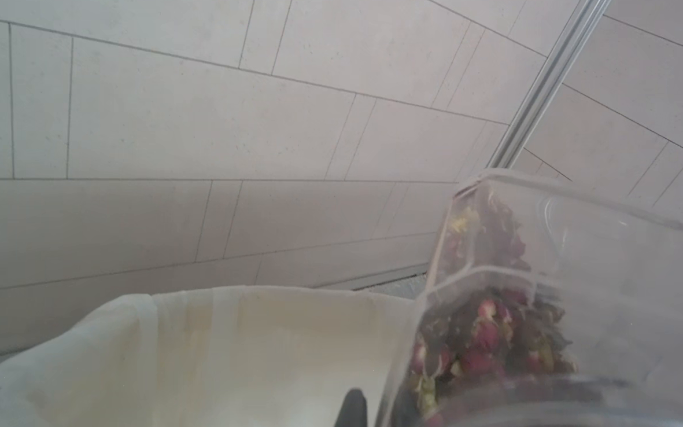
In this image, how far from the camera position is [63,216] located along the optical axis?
0.426m

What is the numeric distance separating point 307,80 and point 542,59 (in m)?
0.447

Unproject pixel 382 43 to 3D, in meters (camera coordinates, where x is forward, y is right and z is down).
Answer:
(0.467, 0.052, -0.199)

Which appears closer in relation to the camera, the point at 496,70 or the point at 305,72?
the point at 305,72

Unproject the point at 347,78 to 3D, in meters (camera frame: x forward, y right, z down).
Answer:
(0.475, 0.008, -0.158)

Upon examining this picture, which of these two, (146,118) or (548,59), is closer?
(146,118)

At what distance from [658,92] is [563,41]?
0.547 feet

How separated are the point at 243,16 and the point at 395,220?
0.429m

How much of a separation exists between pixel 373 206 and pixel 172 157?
32.2 centimetres

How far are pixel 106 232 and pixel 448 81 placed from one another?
0.474 m

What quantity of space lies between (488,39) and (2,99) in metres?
0.559

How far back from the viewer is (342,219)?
634mm

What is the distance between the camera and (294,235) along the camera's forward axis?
602 mm

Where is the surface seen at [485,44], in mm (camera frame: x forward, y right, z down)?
(548, 217, -238)

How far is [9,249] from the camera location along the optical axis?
16.62 inches

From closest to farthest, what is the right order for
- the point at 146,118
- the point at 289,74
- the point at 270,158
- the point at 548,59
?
the point at 146,118
the point at 289,74
the point at 270,158
the point at 548,59

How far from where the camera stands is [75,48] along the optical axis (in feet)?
1.115

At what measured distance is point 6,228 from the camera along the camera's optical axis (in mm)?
409

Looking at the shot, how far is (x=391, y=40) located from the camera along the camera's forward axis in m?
0.469

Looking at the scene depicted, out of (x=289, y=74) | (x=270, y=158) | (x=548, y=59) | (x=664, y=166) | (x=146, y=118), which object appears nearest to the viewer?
(x=146, y=118)

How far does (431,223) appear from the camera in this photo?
2.522ft

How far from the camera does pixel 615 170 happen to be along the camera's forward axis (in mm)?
605
